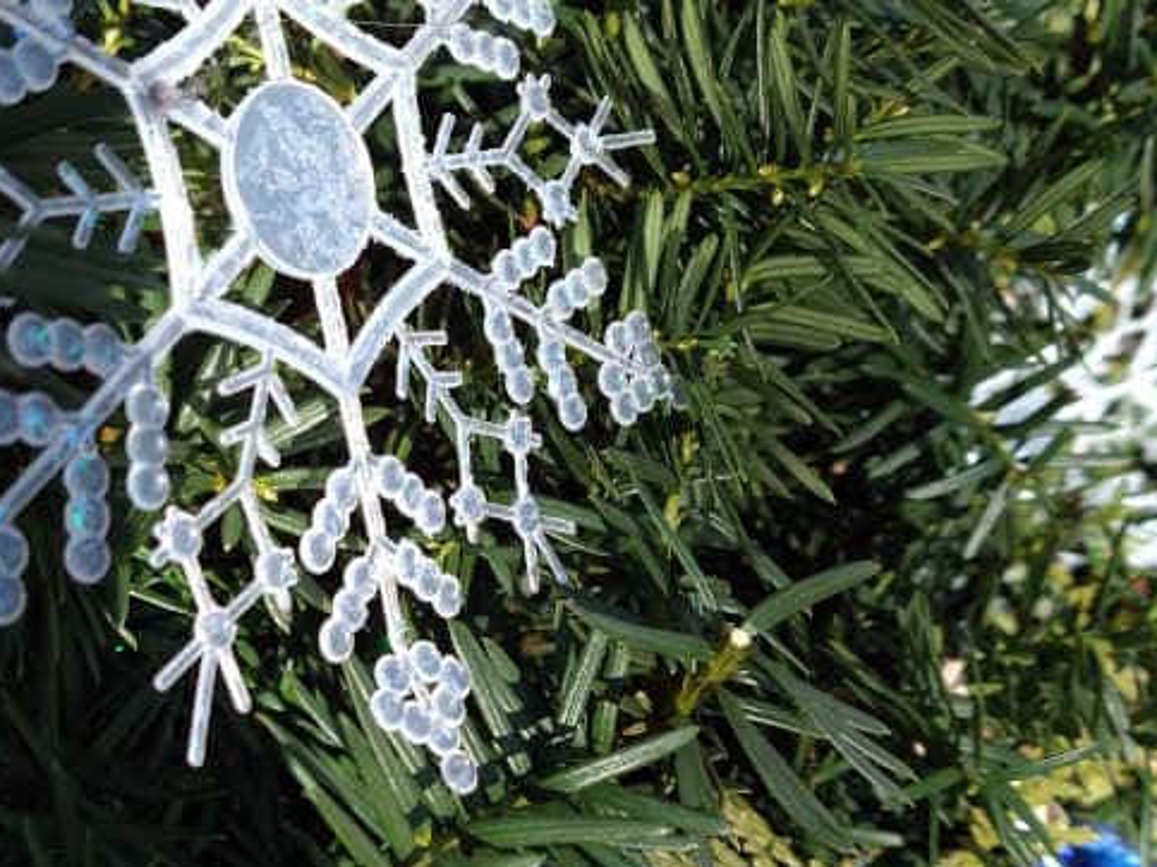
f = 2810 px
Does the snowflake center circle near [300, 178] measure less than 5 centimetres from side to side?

Yes.

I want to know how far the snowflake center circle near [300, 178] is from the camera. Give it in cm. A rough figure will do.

I'd say 42 centimetres.

